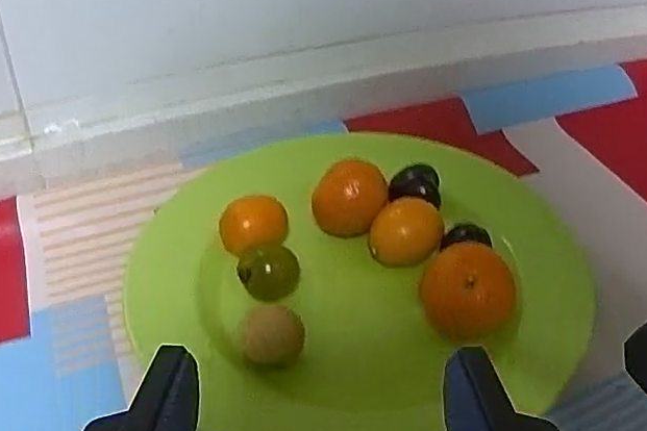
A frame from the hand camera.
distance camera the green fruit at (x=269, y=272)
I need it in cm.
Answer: Somewhere near 28.6 cm.
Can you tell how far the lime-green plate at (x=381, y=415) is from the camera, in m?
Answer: 0.237 m, roughly.
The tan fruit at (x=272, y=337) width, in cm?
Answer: About 2.7 cm, judging by the image.
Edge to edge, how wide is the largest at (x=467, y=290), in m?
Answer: The largest at (x=467, y=290): about 0.041 m.
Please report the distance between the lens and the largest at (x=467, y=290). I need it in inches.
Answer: Approximately 10.1 in.
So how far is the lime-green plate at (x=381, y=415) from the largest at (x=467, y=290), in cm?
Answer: approx 6.2 cm
